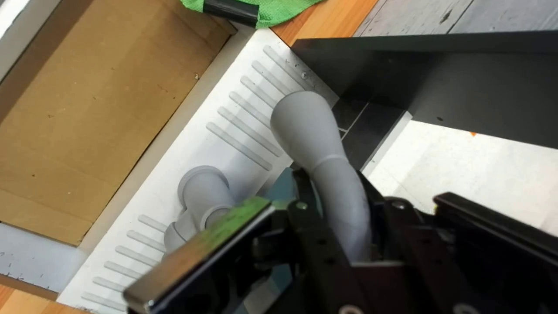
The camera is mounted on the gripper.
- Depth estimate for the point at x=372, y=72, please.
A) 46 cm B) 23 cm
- B
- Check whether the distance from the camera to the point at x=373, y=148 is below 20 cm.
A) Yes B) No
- B
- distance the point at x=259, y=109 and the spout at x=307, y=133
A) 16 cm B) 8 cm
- A
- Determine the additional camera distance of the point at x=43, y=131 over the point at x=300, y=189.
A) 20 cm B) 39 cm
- A
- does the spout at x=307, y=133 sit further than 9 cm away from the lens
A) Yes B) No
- A
